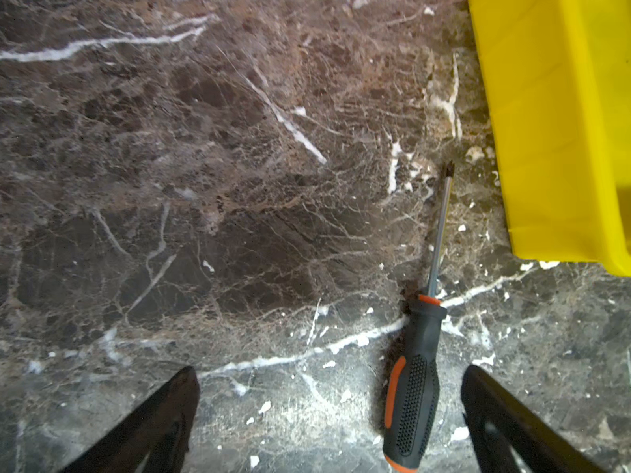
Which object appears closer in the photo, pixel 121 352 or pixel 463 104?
pixel 121 352

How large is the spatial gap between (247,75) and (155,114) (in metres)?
0.07

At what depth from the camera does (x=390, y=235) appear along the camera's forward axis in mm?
198

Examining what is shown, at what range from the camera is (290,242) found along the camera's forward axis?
19.2 cm

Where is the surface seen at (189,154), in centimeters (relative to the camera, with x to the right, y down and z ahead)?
(-8.9, -5.4, 19.2)

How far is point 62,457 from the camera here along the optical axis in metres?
0.17

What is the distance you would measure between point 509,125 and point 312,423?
9.62 inches

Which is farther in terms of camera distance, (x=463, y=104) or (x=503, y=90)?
(x=463, y=104)

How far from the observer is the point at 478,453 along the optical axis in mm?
84

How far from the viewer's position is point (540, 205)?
17.0 cm

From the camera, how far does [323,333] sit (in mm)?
188

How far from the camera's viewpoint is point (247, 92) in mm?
199

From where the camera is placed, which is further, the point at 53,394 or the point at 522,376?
the point at 522,376

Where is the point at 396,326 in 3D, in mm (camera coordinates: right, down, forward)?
(60, 61, 192)

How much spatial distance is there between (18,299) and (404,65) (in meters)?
0.31

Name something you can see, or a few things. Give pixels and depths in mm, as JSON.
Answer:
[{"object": "bin", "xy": [543, 143], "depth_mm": 161}, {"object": "screwdriver", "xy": [414, 393], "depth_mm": 162}]

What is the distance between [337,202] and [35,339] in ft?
0.69

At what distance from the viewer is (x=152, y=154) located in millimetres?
191
